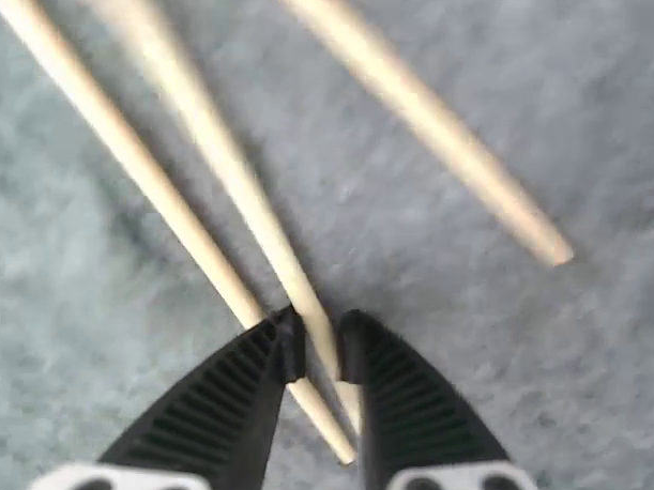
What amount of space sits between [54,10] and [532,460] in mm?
172

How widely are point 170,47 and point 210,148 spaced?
0.02m

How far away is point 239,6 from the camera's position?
9.8 centimetres

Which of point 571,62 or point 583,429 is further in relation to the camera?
point 583,429

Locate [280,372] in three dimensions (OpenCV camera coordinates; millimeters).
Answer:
(-11, 31, 118)

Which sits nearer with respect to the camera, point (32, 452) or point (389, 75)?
point (389, 75)

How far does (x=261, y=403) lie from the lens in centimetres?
10.2

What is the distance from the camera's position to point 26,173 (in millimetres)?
111

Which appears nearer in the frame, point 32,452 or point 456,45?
point 456,45

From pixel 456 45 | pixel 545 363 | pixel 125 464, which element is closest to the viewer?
pixel 125 464

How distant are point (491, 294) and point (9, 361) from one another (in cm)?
13.1

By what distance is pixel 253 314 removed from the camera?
12.5 centimetres

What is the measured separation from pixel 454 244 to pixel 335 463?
8.0cm

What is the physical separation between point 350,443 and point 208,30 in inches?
4.69

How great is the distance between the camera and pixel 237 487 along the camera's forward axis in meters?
0.09

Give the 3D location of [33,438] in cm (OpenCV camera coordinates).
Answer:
(-8.8, 5.8, 14.5)

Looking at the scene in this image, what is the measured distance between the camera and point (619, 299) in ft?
0.41

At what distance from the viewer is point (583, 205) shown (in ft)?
0.38

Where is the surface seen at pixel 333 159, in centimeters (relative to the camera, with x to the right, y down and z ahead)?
(0.1, -2.0, 11.1)

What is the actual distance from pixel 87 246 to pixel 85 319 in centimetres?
2.2

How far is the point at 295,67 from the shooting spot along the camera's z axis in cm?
10.3

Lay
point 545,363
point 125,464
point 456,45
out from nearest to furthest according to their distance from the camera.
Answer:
point 125,464
point 456,45
point 545,363

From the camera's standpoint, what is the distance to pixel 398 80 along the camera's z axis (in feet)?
0.34
